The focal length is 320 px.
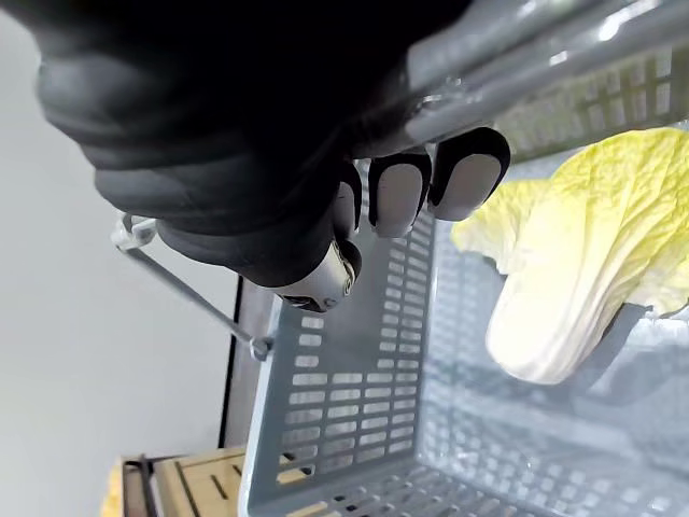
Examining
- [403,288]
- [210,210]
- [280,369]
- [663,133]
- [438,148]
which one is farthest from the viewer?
[403,288]

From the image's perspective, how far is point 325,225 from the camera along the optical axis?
0.08m

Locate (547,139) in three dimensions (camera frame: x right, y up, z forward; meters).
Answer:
(0.159, 0.098, 0.242)

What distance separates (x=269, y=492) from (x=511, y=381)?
0.20m

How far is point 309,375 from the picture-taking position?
24.2cm

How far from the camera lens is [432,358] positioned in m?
0.32

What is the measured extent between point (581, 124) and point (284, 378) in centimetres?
27.0

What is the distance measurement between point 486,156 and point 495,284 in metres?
0.22

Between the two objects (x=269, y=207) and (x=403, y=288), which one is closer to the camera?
(x=269, y=207)

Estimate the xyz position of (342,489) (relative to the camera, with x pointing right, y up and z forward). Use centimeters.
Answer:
(0.6, -16.8, 24.9)

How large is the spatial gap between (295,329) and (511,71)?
0.654ft

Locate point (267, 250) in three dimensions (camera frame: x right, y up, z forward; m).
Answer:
(-0.016, 0.005, 0.074)

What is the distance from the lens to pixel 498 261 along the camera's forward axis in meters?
0.25

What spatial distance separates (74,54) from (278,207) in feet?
0.12

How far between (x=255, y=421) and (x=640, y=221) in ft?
0.81

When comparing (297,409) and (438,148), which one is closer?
(438,148)

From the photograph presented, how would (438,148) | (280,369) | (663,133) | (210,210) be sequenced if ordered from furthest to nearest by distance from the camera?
(280,369)
(663,133)
(438,148)
(210,210)

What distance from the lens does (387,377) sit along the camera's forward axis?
29.9 cm

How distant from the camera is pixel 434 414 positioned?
0.31 meters

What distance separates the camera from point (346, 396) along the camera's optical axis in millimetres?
267

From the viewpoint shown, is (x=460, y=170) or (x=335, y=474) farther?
(x=335, y=474)

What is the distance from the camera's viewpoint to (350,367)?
26.9 centimetres

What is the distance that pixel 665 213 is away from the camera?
0.15 meters
